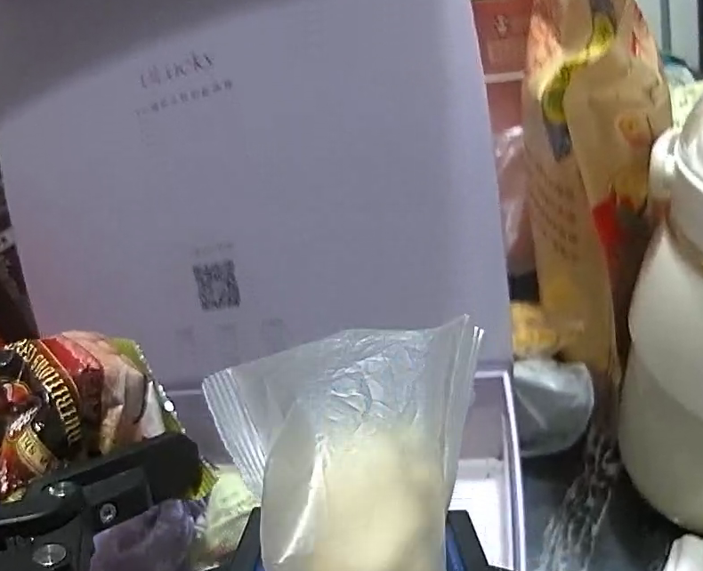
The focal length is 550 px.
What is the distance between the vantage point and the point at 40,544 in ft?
0.29

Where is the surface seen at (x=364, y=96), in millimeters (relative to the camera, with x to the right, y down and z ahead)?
(4, -67, 185)

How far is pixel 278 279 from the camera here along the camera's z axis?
0.686 feet

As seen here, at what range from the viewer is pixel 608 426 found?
0.691 ft

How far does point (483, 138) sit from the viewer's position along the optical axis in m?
0.18

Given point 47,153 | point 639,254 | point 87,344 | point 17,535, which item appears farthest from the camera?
point 47,153

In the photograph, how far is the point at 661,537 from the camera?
0.18 meters

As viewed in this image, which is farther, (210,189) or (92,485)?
(210,189)

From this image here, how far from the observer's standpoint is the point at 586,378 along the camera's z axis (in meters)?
0.20

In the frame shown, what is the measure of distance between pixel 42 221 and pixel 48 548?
0.19m

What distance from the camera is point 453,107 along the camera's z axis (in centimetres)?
17.9

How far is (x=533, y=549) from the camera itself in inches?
7.55

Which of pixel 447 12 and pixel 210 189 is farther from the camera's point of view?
pixel 210 189

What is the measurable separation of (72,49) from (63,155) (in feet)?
0.16

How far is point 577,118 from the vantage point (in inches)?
6.17

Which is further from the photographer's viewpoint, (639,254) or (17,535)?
(639,254)

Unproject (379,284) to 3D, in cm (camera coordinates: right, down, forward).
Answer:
(1.0, -0.1, 20.1)

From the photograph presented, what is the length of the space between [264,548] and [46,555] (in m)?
0.04

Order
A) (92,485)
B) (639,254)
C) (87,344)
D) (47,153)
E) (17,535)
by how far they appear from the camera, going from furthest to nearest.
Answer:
(47,153)
(639,254)
(87,344)
(92,485)
(17,535)

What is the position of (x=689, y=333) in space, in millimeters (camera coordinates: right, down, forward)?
(99, 10, 139)

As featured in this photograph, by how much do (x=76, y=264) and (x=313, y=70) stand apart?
0.14m

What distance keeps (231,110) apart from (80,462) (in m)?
0.13
